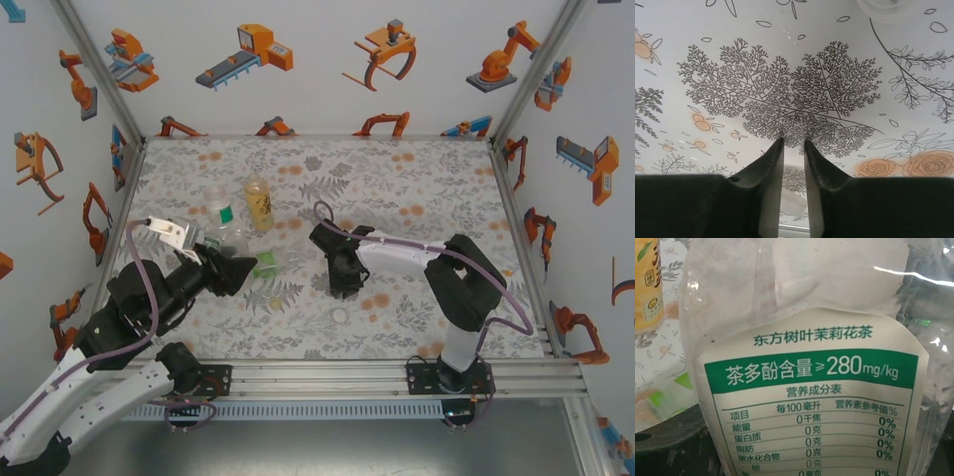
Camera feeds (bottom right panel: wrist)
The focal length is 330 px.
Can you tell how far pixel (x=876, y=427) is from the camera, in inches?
2.9 inches.
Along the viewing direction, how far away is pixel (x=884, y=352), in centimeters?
6.9 centimeters.
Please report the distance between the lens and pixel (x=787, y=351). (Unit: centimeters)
7.1 centimeters.
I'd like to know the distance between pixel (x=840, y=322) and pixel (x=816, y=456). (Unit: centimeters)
3.2 centimeters.
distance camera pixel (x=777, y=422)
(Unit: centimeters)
7.5 centimeters.
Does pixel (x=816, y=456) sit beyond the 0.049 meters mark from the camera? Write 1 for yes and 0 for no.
1
